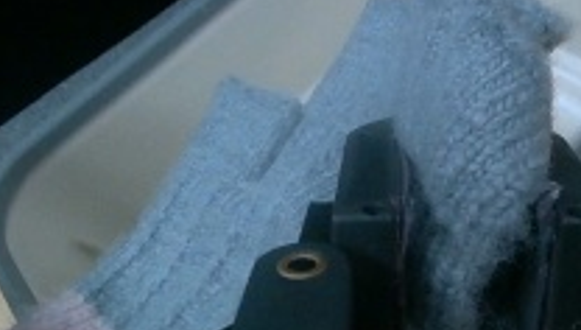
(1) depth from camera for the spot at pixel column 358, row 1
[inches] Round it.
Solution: Its depth is about 14 inches.
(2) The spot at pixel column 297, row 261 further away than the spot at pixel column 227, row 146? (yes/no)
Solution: No.
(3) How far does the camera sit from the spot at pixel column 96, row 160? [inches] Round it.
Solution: I'd say 12 inches.
